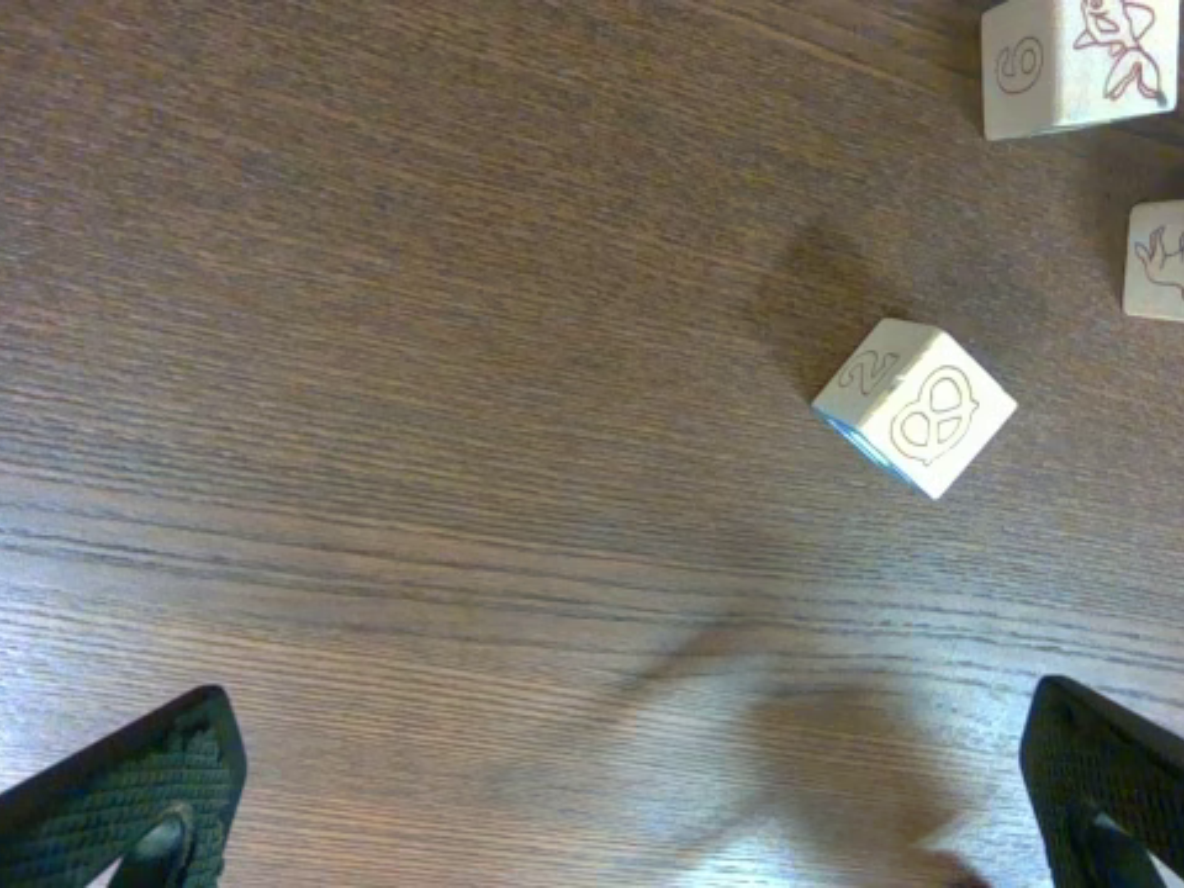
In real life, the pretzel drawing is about 23 millimetres long.
